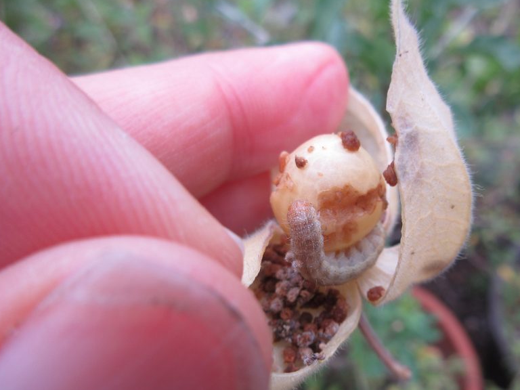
Measured from the camera, the farther of the plant stem at pixel x=383, y=351 and the point at x=282, y=62 is the point at x=282, y=62.
Comparing the point at x=234, y=353 and the point at x=242, y=85, the more distant object is the point at x=242, y=85.
Relative to the camera, the yellow berry sits at a depth of 6 centimeters.
The point at x=97, y=291 appears at a camera distance of 5 centimeters.
A straight line from the point at x=234, y=353 to the plant stem at pixel x=383, y=351 would be 2 centimeters long.
Measured point to point, the point at x=97, y=291 and the point at x=242, y=85 are 5 centimeters apart.
